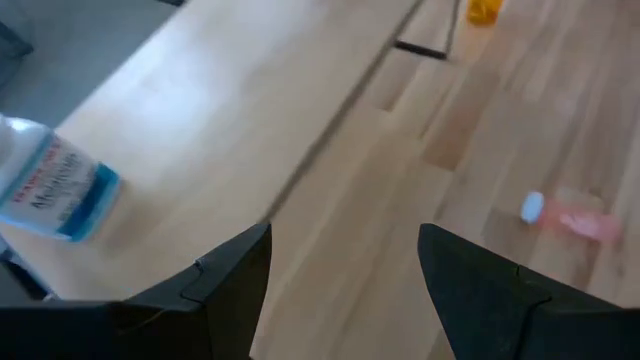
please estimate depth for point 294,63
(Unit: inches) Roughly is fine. 9 inches
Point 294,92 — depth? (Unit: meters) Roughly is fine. 0.22 meters
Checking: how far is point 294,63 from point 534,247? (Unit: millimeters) 258 millimeters
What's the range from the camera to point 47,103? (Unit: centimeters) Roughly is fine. 186 centimeters
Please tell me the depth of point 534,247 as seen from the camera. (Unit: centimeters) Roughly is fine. 28 centimeters
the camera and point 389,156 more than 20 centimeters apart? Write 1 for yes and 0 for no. 1
